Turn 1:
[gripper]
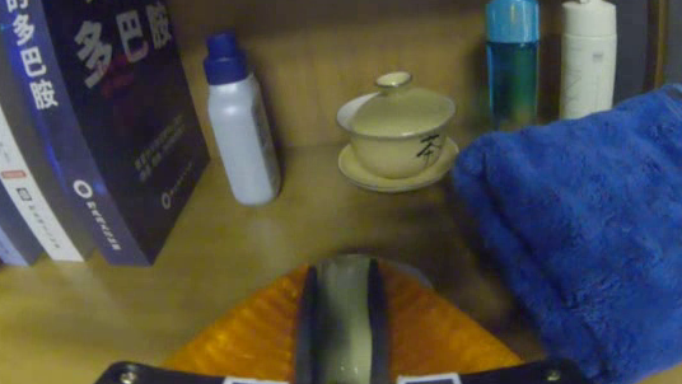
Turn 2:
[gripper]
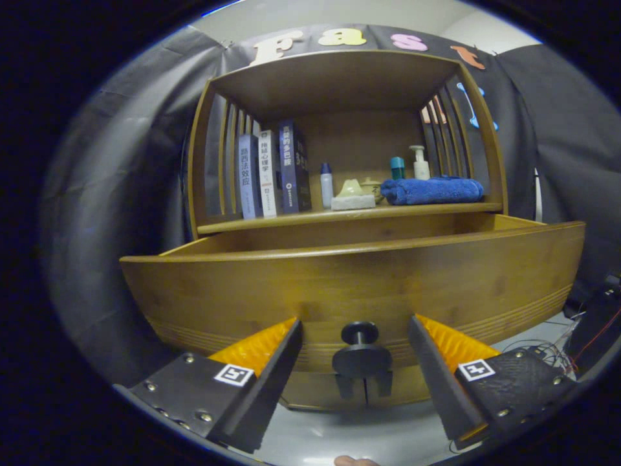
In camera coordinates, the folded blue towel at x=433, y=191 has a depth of 30.4 cm.
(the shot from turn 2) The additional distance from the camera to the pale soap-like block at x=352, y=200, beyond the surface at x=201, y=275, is 16.1 cm.
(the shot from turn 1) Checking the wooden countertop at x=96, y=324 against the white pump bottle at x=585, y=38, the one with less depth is the wooden countertop.
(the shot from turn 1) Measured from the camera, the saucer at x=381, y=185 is 28.1 cm away.
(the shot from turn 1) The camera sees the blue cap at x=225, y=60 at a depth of 24.6 cm.
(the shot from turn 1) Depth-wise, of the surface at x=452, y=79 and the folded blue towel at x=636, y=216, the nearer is the folded blue towel at x=636, y=216.
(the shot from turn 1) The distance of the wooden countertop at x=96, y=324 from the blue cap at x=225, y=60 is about 20.8 cm.
